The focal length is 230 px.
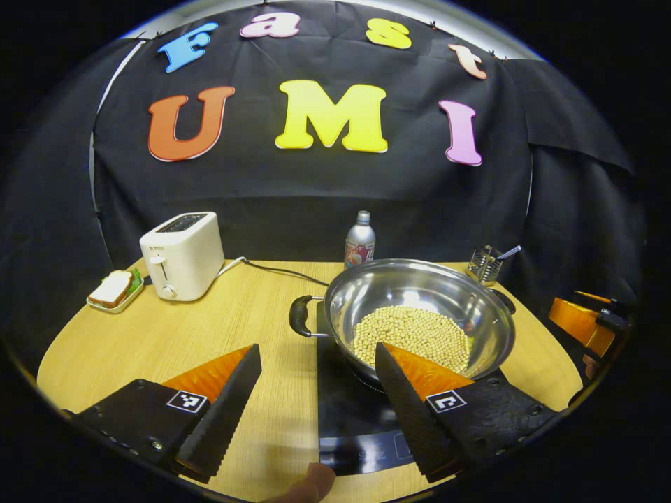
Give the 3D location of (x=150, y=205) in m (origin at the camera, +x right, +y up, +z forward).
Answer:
(-0.639, 0.191, 0.566)

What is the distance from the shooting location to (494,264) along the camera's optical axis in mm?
499

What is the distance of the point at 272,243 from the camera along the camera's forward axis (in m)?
0.705

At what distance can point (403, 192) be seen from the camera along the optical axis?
0.680 meters

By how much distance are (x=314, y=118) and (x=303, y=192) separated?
0.896ft

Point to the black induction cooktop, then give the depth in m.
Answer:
[346,411], 0.199 m

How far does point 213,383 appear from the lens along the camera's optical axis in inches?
3.05

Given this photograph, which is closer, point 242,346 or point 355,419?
point 355,419

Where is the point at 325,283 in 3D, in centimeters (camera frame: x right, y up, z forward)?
(-2.4, -8.7, 52.3)

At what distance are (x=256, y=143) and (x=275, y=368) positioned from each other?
0.660 metres

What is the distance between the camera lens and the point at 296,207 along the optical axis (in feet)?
2.189

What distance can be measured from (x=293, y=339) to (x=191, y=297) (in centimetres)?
25.0

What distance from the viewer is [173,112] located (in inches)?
17.67

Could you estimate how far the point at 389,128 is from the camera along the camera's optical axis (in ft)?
1.960

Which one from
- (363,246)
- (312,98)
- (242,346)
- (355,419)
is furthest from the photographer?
(312,98)

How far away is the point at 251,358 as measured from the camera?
4.53 inches

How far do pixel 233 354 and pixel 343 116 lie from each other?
2.359 ft

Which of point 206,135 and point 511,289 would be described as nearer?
point 206,135
